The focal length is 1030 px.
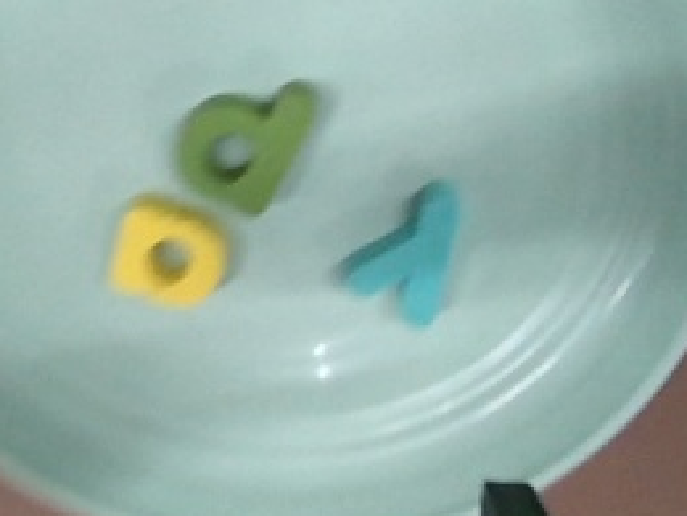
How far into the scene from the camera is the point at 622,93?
0.690ft

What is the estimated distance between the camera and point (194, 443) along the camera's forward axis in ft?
0.868

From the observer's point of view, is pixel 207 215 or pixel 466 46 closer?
pixel 466 46

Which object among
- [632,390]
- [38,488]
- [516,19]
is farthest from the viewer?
[38,488]

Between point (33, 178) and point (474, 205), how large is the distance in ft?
0.333

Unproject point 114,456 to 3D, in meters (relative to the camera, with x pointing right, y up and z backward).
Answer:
(-0.058, -0.050, -0.262)

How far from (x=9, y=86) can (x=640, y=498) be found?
18.9 centimetres

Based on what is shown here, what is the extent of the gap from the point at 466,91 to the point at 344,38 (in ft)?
0.093

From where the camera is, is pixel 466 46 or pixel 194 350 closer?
pixel 466 46

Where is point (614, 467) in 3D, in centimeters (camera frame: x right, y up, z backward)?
(6.8, -5.2, -27.3)

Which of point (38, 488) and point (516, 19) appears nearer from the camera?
point (516, 19)

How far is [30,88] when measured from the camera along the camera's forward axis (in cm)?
22.2

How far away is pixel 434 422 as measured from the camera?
0.256 m

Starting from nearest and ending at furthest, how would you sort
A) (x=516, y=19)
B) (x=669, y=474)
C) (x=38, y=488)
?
(x=516, y=19), (x=38, y=488), (x=669, y=474)

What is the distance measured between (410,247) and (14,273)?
96mm

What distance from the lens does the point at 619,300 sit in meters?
0.231

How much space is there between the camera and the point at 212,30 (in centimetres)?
21.4

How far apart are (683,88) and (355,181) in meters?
0.071

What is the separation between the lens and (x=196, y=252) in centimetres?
23.6

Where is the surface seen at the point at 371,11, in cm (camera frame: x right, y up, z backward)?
(0.6, 5.1, -21.0)

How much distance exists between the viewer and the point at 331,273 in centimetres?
24.3

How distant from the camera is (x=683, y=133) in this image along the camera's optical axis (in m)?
0.207

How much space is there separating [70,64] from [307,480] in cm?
11.8
